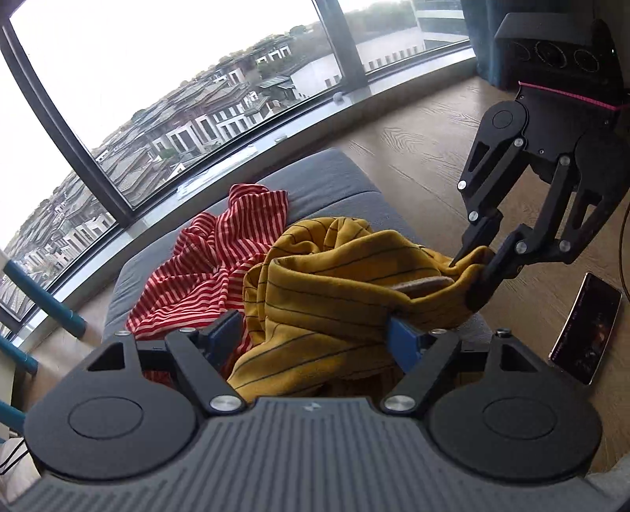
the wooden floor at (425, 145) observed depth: 61.4cm
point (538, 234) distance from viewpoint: 13.0cm
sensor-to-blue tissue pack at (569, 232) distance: Blue tissue pack not visible
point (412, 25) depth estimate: 81.2cm
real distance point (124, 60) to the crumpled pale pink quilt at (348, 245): No crumpled pale pink quilt visible
